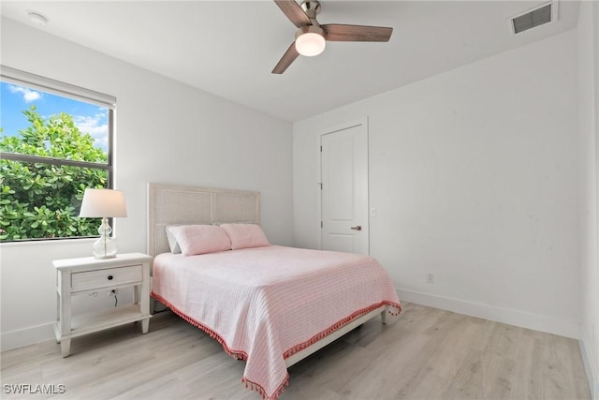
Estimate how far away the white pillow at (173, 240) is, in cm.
301.7
